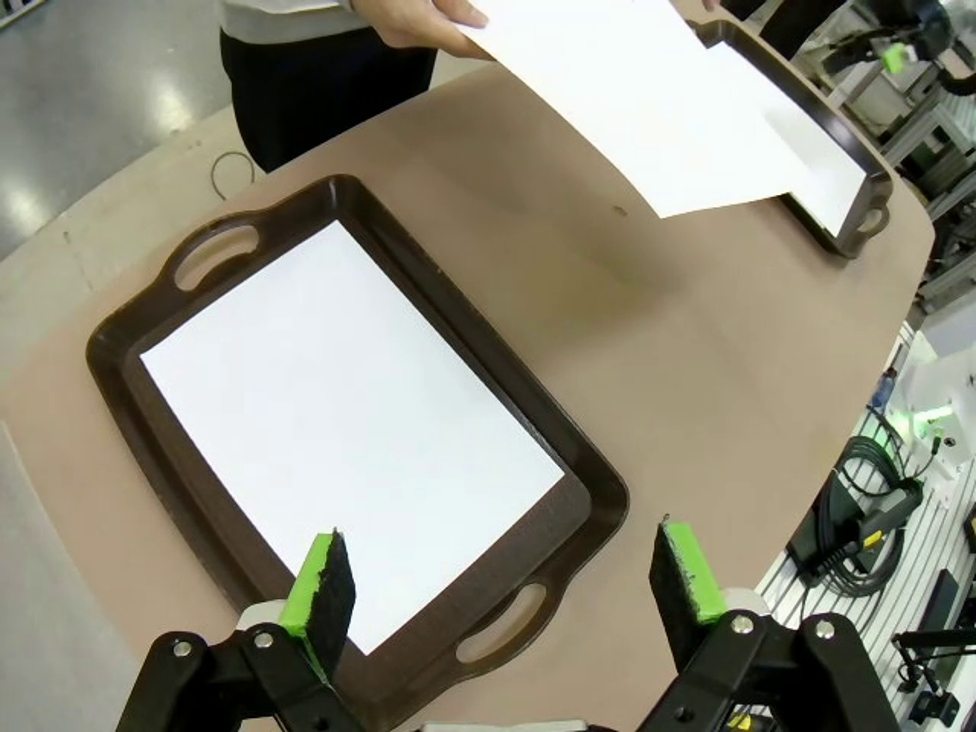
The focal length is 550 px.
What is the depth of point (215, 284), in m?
0.428
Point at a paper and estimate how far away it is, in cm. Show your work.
Pixel: (324, 400)
Endpoints: (246, 513), (442, 340)
Size in pixels = √((442 - 246)² + (513 - 340)²) = 261 px
Physical size ≈ 20.8 cm
Depth = focal length · physical size / size in pixels = 550 · 20.8 / 261 = 43.8 cm
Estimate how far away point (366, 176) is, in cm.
50.0
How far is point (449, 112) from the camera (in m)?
0.547
